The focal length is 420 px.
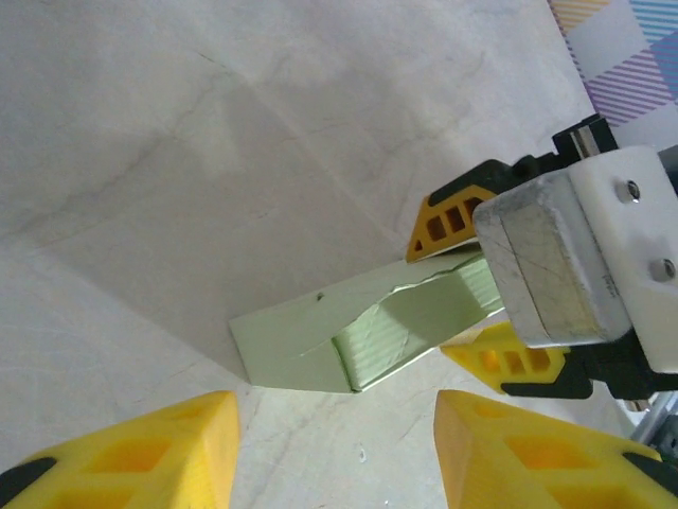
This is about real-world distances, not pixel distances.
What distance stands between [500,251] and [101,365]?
0.19m

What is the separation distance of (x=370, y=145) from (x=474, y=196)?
188mm

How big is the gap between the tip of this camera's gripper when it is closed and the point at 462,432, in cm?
2.9

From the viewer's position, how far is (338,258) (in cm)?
29.7

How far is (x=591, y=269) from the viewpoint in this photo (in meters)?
0.10

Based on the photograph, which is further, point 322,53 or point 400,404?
point 322,53

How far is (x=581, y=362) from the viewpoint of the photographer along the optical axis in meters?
0.16

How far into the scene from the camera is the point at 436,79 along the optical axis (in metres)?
0.42

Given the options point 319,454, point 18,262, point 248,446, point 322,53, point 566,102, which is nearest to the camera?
point 18,262

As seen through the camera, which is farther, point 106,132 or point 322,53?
point 322,53

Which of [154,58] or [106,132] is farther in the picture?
[154,58]

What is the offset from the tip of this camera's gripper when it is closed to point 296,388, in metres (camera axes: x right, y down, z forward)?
(-0.019, 0.029, 0.108)

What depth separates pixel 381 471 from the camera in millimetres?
271

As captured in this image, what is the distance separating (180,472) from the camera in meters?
0.06

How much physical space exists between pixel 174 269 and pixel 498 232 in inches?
7.13

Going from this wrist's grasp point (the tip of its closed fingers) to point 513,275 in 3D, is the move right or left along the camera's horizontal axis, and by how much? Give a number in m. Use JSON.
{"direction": "right", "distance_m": 0.048}

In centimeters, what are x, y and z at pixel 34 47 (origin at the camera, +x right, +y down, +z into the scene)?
(-16.2, -11.3, 22.4)

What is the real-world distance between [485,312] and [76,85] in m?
0.26

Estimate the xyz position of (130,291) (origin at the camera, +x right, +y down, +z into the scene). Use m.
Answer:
(-0.107, 0.019, 0.219)

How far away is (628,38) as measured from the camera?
2.036ft

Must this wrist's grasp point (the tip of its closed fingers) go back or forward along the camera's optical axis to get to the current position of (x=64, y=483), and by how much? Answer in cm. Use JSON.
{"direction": "back", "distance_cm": 3.5}

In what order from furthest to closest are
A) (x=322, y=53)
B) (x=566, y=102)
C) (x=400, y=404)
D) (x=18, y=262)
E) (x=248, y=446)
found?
(x=566, y=102) > (x=322, y=53) > (x=400, y=404) > (x=248, y=446) > (x=18, y=262)

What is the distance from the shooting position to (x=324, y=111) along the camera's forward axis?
32.6cm

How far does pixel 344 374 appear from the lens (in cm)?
16.1

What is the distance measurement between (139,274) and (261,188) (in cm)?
9.6

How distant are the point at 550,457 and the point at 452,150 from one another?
369 mm

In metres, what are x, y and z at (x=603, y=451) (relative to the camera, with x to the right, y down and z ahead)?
(0.042, 0.030, 0.064)
